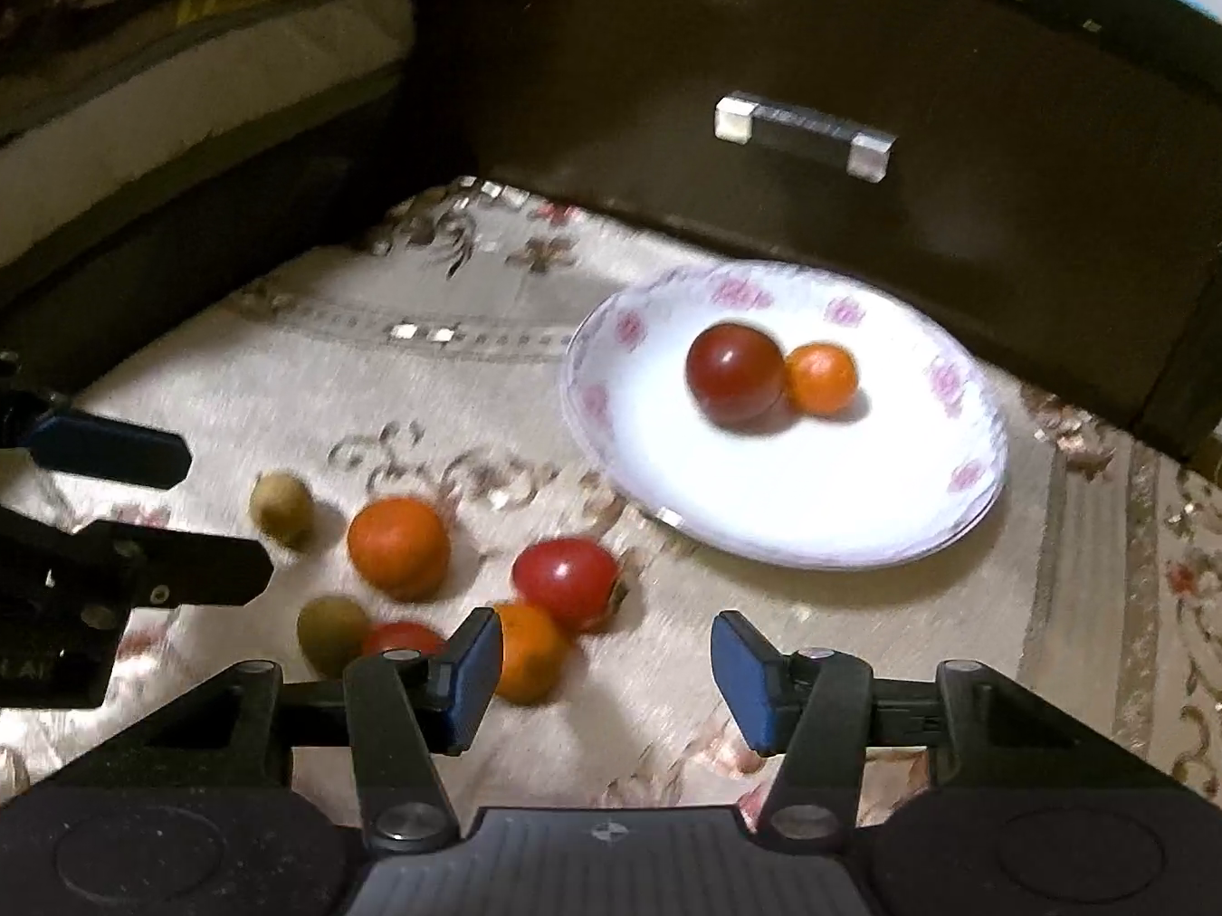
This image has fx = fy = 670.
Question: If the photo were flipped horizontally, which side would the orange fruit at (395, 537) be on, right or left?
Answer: Right.

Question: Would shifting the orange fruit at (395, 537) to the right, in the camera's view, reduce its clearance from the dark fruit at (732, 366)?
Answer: Yes.

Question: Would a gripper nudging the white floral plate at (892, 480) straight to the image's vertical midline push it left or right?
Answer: Left.

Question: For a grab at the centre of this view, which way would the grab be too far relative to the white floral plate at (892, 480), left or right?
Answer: Left.

